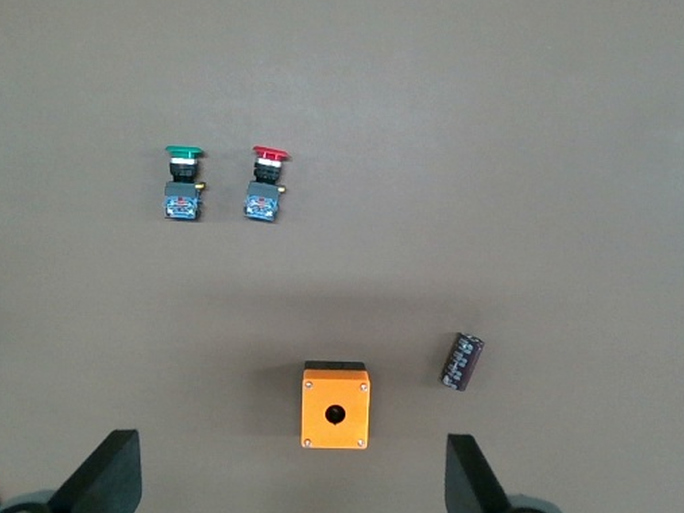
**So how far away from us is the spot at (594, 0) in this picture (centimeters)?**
58.1 cm

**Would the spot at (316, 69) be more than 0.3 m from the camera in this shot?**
Yep

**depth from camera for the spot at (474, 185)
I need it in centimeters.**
60.2 cm

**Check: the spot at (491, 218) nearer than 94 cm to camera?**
Yep

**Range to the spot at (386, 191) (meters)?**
0.598 m

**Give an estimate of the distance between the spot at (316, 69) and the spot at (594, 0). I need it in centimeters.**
31.9 cm

